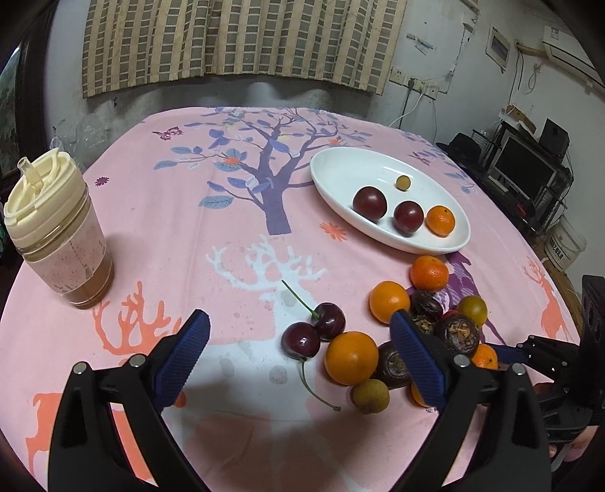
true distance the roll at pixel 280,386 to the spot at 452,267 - No roll in view.
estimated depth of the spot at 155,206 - 237 mm.
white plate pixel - 340,170
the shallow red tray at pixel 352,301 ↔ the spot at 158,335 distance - No shallow red tray visible.
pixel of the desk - 170,212
